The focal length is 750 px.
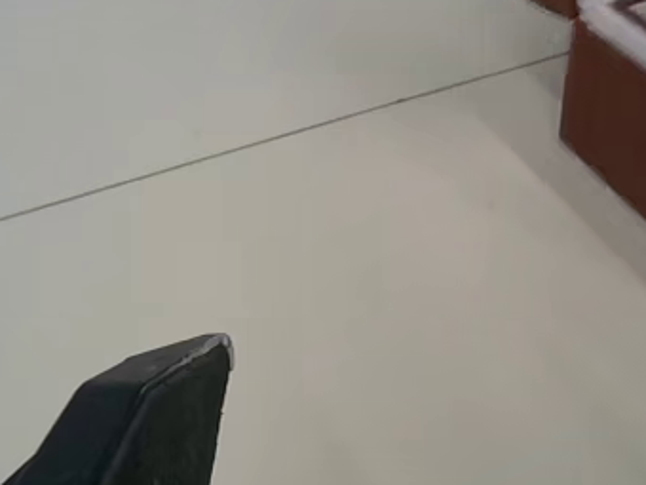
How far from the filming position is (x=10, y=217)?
28.9cm

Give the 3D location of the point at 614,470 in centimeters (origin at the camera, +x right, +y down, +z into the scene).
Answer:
(7.3, 5.7, 18.0)

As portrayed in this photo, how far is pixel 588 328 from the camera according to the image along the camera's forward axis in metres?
0.218

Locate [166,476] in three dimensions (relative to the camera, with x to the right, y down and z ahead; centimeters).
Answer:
(-1.6, 2.4, 7.8)

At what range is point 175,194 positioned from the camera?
0.287m

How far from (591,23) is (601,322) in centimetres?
10.4

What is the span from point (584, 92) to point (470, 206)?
58mm

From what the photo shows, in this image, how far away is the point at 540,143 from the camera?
0.289 m

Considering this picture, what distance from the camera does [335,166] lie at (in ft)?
0.953

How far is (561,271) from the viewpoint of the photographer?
237 millimetres

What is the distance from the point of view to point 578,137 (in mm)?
274

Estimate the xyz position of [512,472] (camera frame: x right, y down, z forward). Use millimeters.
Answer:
(48, 58, 184)

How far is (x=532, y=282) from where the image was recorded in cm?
23.4

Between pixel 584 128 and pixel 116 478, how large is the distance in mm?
240

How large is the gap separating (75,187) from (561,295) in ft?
0.603

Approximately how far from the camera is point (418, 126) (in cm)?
30.5

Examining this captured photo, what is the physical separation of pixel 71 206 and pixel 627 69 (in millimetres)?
201
